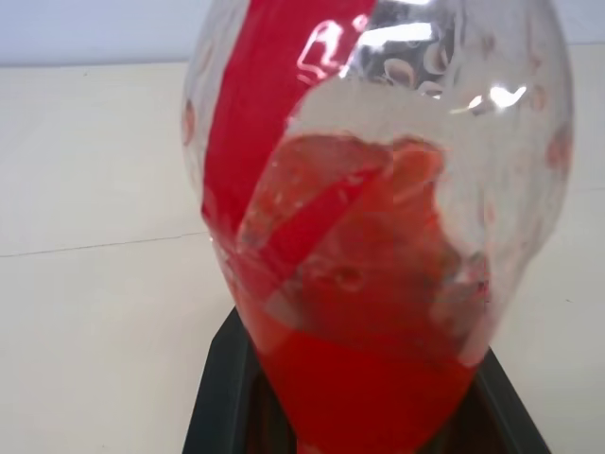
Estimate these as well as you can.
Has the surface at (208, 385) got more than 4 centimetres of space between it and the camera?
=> Yes
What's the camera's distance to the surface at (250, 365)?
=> About 6.3 centimetres
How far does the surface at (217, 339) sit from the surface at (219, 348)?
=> About 0.3 centimetres
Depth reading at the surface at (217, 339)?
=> About 7.0 centimetres
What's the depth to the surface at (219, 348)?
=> About 6.8 centimetres
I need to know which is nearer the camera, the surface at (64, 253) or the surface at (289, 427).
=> The surface at (289, 427)
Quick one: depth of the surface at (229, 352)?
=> About 6.6 centimetres
